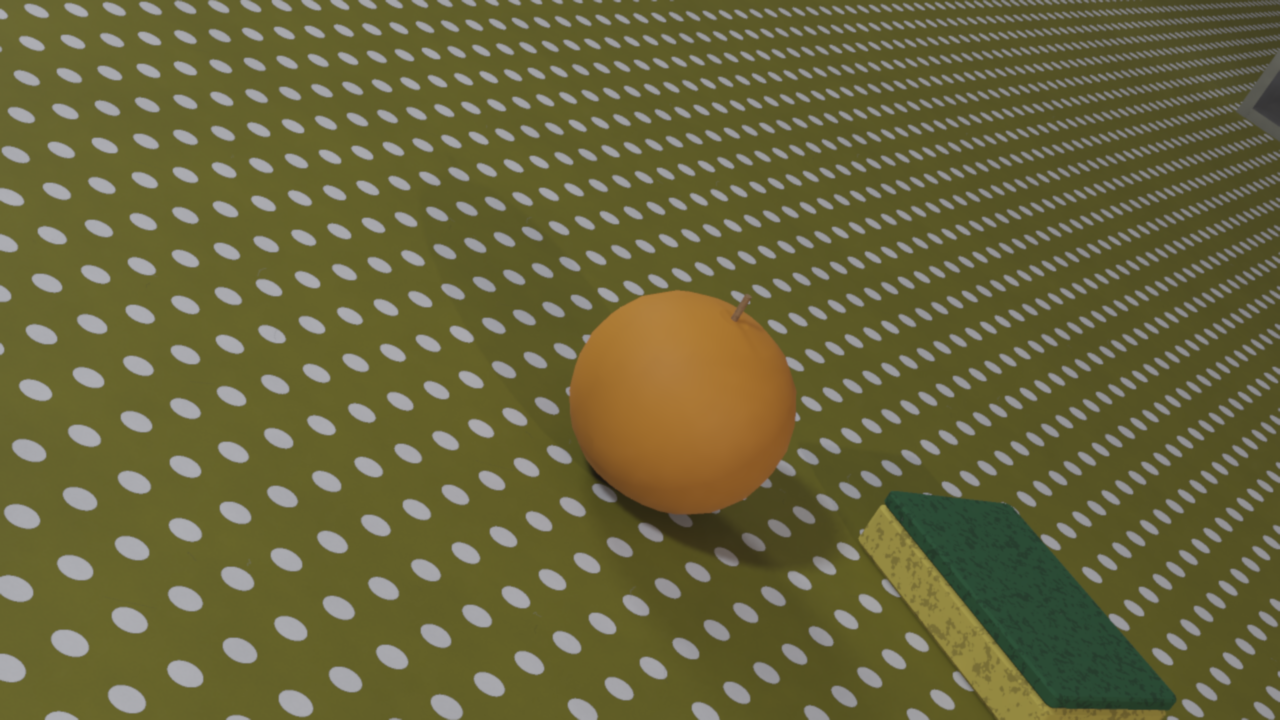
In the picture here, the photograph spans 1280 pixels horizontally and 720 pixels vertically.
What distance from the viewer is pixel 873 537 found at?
30.85 inches

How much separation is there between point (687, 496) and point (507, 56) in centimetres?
39.9

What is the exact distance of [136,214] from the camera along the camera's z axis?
0.726 metres

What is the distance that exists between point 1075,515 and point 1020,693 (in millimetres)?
209

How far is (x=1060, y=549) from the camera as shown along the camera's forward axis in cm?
88.0

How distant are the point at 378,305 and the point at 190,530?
0.183m

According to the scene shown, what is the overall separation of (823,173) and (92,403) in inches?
23.26

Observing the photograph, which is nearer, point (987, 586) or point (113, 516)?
point (113, 516)

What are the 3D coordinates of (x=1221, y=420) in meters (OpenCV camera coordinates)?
(0.313, 0.033, 1.125)

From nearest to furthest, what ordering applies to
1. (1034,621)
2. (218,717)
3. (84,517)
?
(218,717), (84,517), (1034,621)

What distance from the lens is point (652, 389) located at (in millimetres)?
691

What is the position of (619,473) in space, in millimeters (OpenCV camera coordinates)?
(-7, 38, 707)

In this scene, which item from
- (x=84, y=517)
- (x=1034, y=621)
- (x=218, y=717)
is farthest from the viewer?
(x=1034, y=621)

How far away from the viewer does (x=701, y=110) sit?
1122 millimetres

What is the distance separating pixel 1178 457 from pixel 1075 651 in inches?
12.74

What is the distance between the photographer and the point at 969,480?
0.892 meters

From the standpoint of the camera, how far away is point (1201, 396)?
1.142 metres

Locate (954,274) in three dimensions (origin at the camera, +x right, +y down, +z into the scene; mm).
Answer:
(166, -45, 1105)

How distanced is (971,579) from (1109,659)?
0.190 feet

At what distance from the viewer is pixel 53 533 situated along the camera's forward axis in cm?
56.1

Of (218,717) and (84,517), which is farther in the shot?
(84,517)

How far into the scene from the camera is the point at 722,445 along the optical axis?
0.694 m

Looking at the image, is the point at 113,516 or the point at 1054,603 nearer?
the point at 113,516
